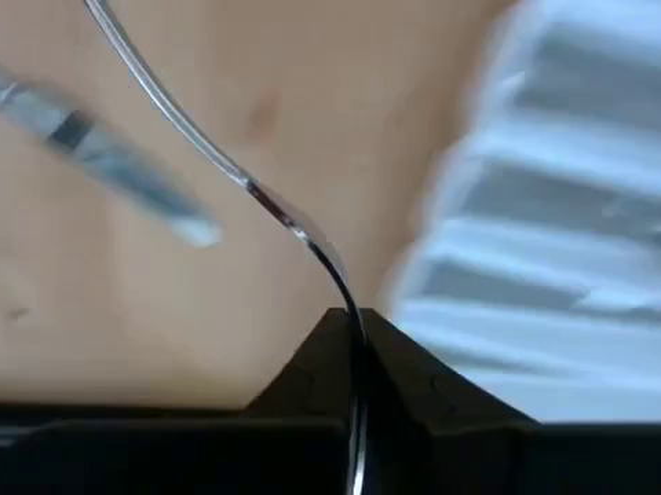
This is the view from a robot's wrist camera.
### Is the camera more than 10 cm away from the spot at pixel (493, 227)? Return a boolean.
True

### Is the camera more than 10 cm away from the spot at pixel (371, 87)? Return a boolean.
True

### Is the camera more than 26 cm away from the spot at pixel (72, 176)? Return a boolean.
False

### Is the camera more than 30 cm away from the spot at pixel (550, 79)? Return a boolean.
False

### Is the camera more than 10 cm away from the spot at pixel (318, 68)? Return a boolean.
True

